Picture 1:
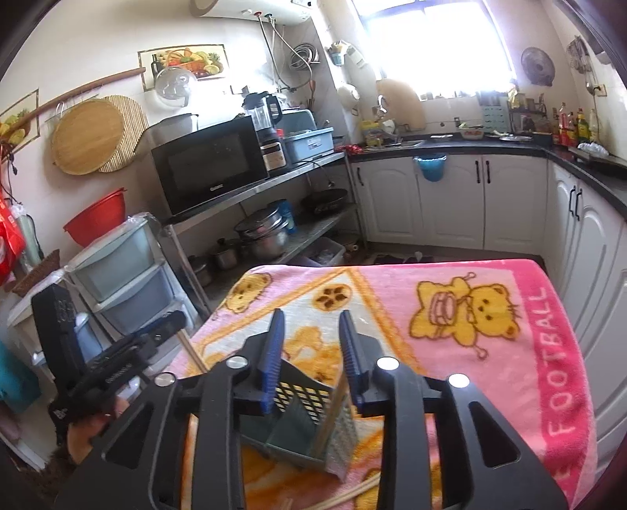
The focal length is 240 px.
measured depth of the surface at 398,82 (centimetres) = 139.6
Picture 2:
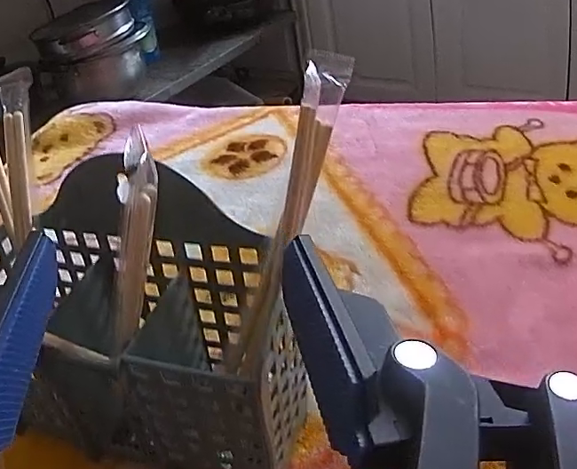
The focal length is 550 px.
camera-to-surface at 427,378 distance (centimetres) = 8.6
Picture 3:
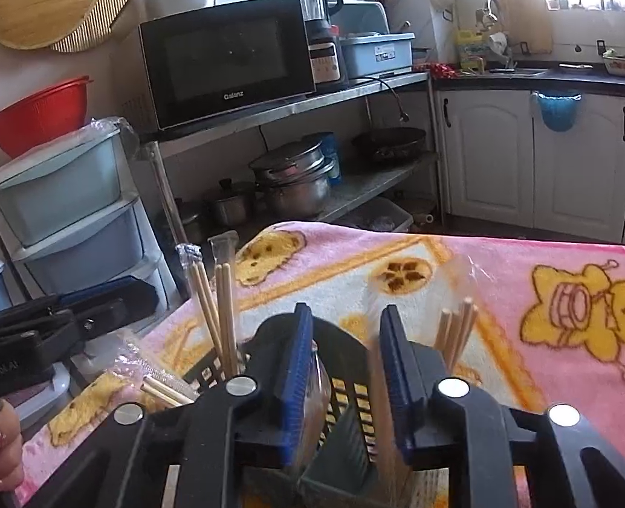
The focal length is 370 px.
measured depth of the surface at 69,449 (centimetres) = 32.5
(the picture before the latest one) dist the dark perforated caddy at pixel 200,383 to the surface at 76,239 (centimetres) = 12.3
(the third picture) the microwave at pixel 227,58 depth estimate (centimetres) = 74.3
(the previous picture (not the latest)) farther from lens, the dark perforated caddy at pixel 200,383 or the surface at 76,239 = surface at 76,239
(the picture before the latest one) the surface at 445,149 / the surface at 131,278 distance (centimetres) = 40.1
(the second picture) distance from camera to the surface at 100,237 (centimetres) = 27.8
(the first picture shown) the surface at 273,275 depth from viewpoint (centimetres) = 66.3
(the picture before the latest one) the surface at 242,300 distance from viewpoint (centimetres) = 27.4
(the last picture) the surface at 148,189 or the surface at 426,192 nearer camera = surface at 148,189
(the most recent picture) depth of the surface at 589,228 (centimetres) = 117.8
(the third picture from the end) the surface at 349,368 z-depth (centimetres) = 8.0
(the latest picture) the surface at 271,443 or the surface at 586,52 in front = surface at 271,443
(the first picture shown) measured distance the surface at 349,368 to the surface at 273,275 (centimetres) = 59.6
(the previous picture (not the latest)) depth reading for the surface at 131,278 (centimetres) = 19.7
